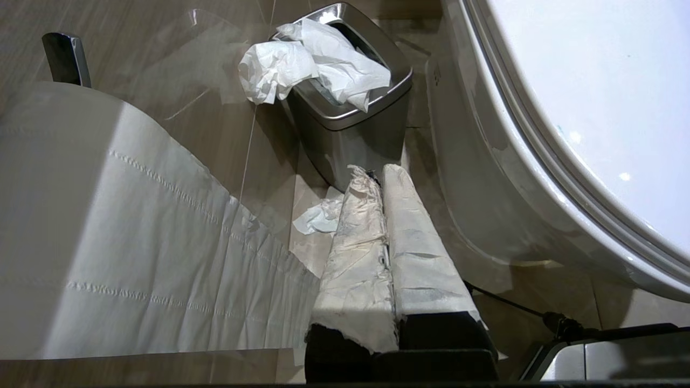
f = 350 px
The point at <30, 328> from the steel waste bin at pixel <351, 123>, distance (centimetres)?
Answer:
Somewhere around 46.5 cm.
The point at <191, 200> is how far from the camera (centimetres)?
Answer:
The depth is 18.7 cm.
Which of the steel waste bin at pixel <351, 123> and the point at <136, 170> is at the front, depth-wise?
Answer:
The point at <136, 170>, it seems.
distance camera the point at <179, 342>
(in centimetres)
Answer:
About 18.7 cm.
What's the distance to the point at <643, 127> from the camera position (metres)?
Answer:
Its depth is about 0.301 m.
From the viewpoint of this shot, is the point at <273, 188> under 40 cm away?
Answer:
no
